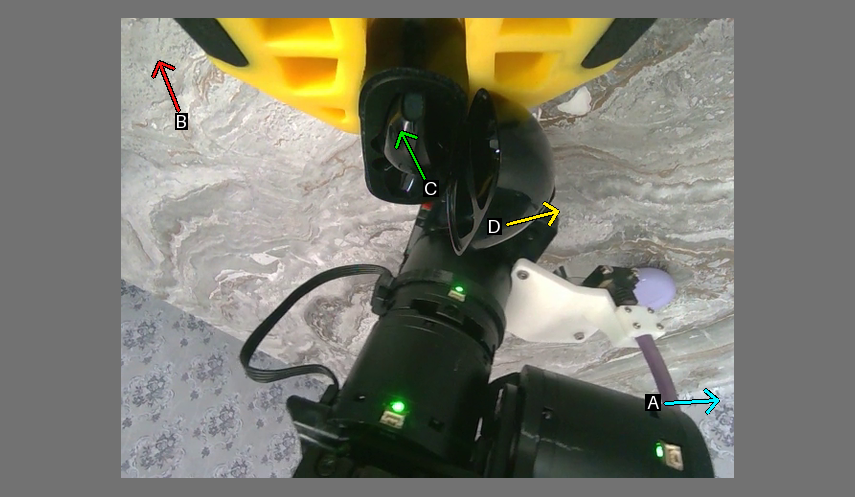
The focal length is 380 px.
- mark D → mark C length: 282 mm
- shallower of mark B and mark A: Mark B
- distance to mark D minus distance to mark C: 256 mm
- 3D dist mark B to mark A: 700 mm
